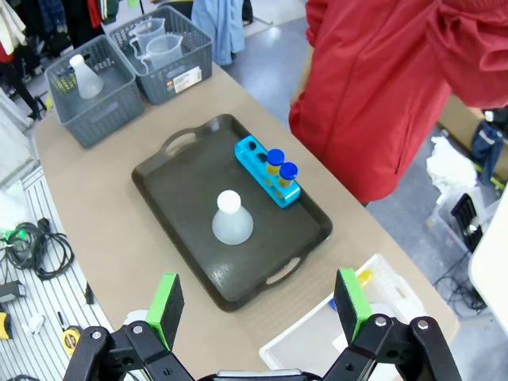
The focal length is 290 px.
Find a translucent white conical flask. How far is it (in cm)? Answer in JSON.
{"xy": [231, 221], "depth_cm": 51.2}
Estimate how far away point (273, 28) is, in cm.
232.9
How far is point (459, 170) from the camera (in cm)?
163.7
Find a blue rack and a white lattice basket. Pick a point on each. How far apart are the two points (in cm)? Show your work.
Blue rack: pixel (262, 166), depth ≈ 59.6 cm
White lattice basket: pixel (317, 341), depth ≈ 50.9 cm
Gap in the image plane ≈ 36.5 cm
Depth gap = 59.6 − 50.9 = 8.7 cm
Total distance = √(gap in the image plane² + depth gap²) = √(36.5² + 8.7²) = 37.5 cm
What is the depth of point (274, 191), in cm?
60.2
